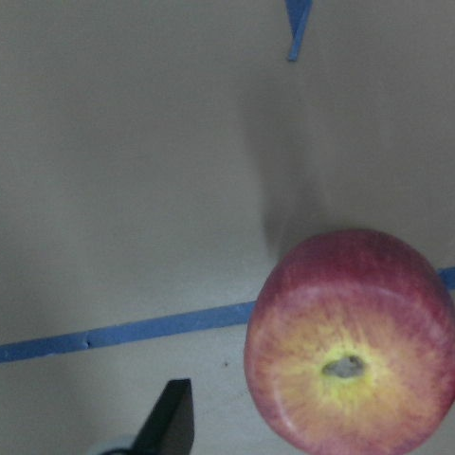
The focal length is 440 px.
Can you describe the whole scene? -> A red apple with a yellow patch around its dark center rests at the lower right on a greyish-beige surface, casting a soft shadow. A blue strip runs across the surface and passes behind the apple, and another blue piece pokes in at the top edge. A dark object, probably part of the gripper, is visible at the bottom edge.
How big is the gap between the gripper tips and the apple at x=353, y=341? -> Right now, the apple at x=353, y=341 is 3.8 cm from the gripper tips.
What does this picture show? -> A red and yellow apple sits on a plain greyish surface marked with blue strips that look like tape.
